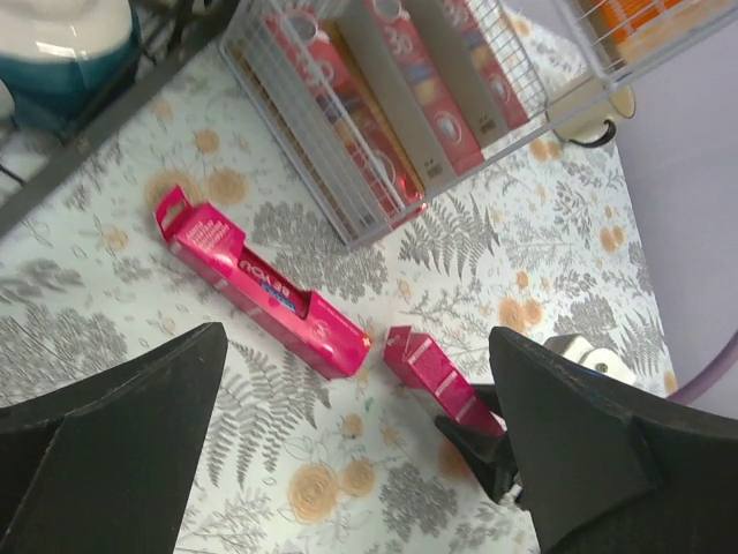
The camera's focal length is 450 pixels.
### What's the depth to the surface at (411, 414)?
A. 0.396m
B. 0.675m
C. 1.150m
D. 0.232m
A

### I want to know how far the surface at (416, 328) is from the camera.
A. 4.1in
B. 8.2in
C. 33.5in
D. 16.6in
D

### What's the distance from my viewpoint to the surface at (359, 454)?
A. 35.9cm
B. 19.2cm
A

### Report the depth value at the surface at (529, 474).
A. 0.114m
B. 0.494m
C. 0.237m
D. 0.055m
A

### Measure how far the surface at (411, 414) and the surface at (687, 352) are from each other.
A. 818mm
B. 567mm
B

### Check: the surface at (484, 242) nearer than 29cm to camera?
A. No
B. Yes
A

